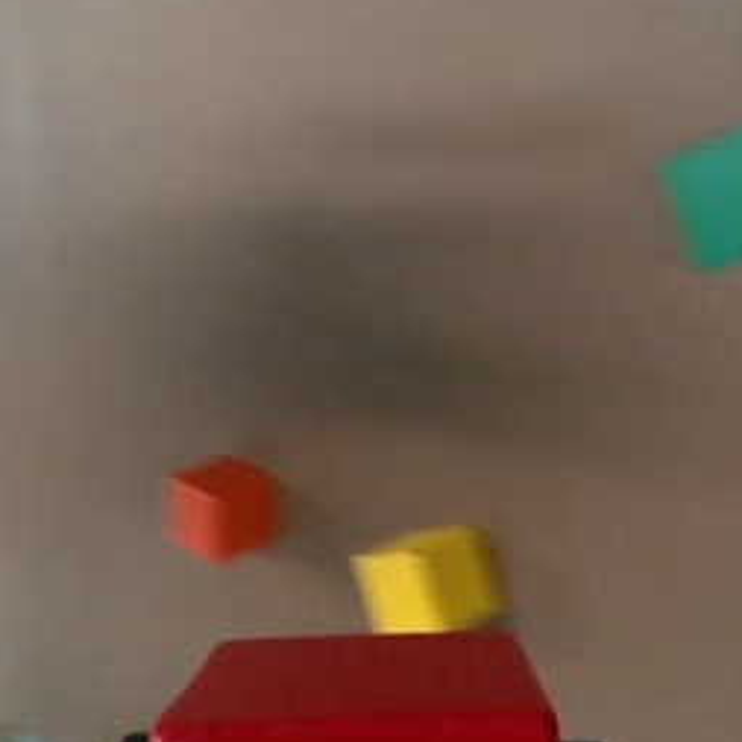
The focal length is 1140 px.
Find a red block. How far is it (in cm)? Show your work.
Position in the image: (218, 502)
Edge pixels: (169, 516), (274, 504)
Apparent size = sqrt((274 - 169)^2 + (516 - 504)^2) = 106 px
Real size: about 7.1 cm
Depth = focal length * real size / apparent size = 1140 * 7.1 / 106 = 76.4 cm
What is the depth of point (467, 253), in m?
0.60
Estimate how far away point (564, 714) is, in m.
0.64
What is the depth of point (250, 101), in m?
0.69
